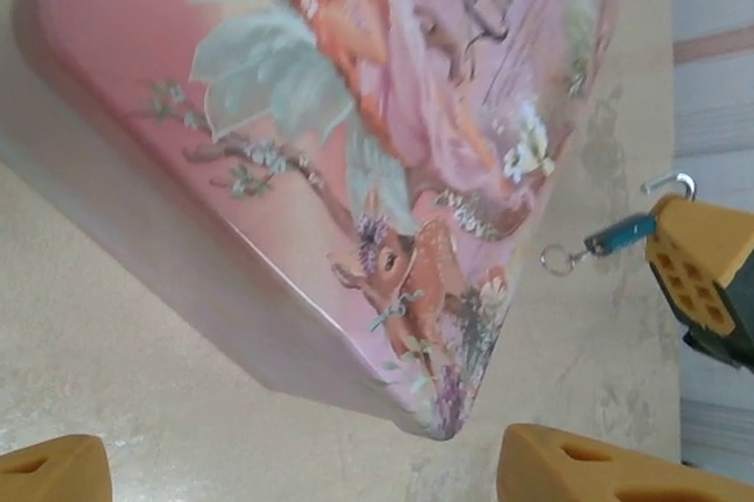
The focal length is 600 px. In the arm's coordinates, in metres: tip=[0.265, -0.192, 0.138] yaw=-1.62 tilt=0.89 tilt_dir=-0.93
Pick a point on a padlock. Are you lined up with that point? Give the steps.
Padlock: pixel (618, 237)
Where the gripper would land if it went straight down: (17, 364)
Gap right in the image ≈ 0.232 m
Gap up in the image ≈ 0.047 m
Image right, in the arm's axes = (cos(yaw), sin(yaw)) = (cos(-1.62), sin(-1.62)) = (-0.049, -0.999)
Image up, in the arm's axes = (-sin(yaw), cos(yaw)) = (0.999, -0.049)
Move = gap right × image right + gap up × image up = 0.232 × (-0.049, -0.999) + 0.047 × (0.999, -0.049) = (0.036, -0.234) m
Target = tip + move = (0.265, -0.192) + (0.036, -0.234) = (0.301, -0.426) m
Distance to move = √(0.036² + (-0.234)²) = 0.237 m
Lined up (within 0.02 m)? 0.237 ≥ 0.02, so no
